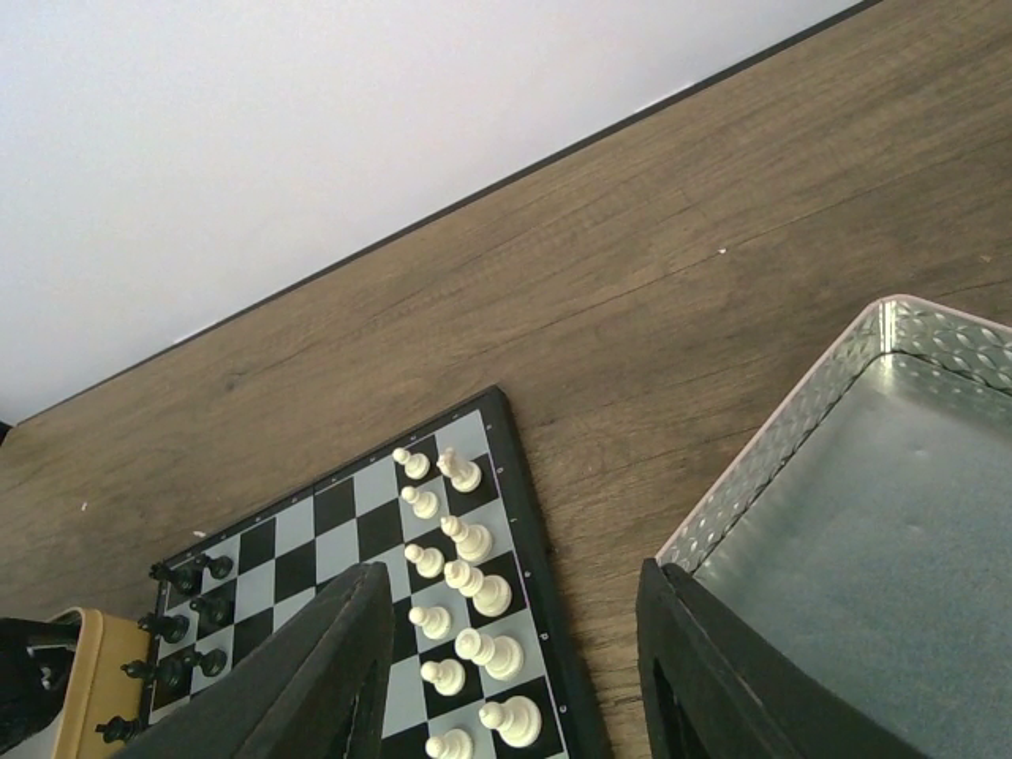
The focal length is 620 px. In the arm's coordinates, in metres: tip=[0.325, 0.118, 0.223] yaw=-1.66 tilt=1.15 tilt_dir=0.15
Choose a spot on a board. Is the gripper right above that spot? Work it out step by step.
Board: at (350, 517)
Spot straight below the gripper: (754, 753)
Gap right in the image ≈ -0.209 m
Gap up in the image ≈ 0.133 m
Image right, in the arm's axes = (cos(yaw), sin(yaw)) = (cos(-1.66), sin(-1.66)) = (-0.089, -0.996)
Image up, in the arm's axes = (-sin(yaw), cos(yaw)) = (0.996, -0.089)
Move = gap right × image right + gap up × image up = -0.209 × (-0.089, -0.996) + 0.133 × (0.996, -0.089) = (0.151, 0.196) m
Goal = tip + move = (0.325, 0.118) + (0.151, 0.196) = (0.476, 0.314) m
Distance to move = √(0.151² + 0.196²) = 0.247 m
Lined up (within 0.02 m)? 0.247 ≥ 0.02, so no
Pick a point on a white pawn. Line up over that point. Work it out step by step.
White pawn: at (472, 538)
Spot straight below the gripper: (754, 753)
Gap right in the image ≈ -0.113 m
Gap up in the image ≈ 0.097 m
Image right, in the arm's axes = (cos(yaw), sin(yaw)) = (cos(-1.66), sin(-1.66)) = (-0.089, -0.996)
Image up, in the arm's axes = (-sin(yaw), cos(yaw)) = (0.996, -0.089)
Move = gap right × image right + gap up × image up = -0.113 × (-0.089, -0.996) + 0.097 × (0.996, -0.089) = (0.107, 0.104) m
Goal = tip + move = (0.325, 0.118) + (0.107, 0.104) = (0.432, 0.222) m
Distance to move = √(0.107² + 0.104²) = 0.149 m
Lined up before the move (within 0.02 m)? 0.149 ≥ 0.02, so no
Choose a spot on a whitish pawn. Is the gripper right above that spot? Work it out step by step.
Whitish pawn: at (416, 462)
Spot straight below the gripper: (754, 753)
Gap right in the image ≈ -0.156 m
Gap up in the image ≈ 0.156 m
Image right, in the arm's axes = (cos(yaw), sin(yaw)) = (cos(-1.66), sin(-1.66)) = (-0.089, -0.996)
Image up, in the arm's axes = (-sin(yaw), cos(yaw)) = (0.996, -0.089)
Move = gap right × image right + gap up × image up = -0.156 × (-0.089, -0.996) + 0.156 × (0.996, -0.089) = (0.169, 0.141) m
Goal = tip + move = (0.325, 0.118) + (0.169, 0.141) = (0.494, 0.259) m
Distance to move = √(0.169² + 0.141²) = 0.220 m
Lined up (within 0.02 m)? 0.220 ≥ 0.02, so no
